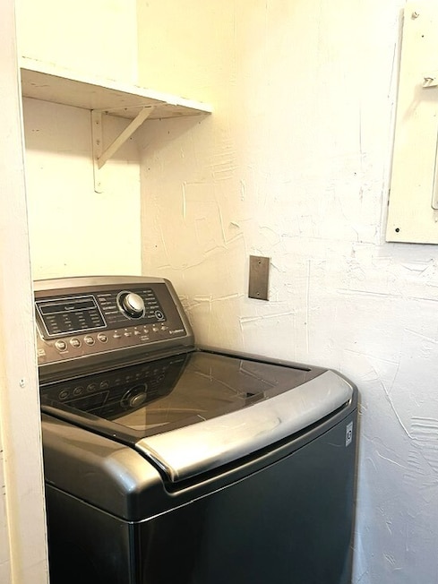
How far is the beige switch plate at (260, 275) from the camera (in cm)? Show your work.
Endpoints: (259, 256), (257, 300)
True span ≈ 11.4 cm
Apparent span = sqrt((259 - 257)^2 + (300 - 256)^2) = 44 px
Focal length ≈ 550 px
Depth = focal length * true span / apparent span = 550 * 11.4 / 44 = 142.5 cm
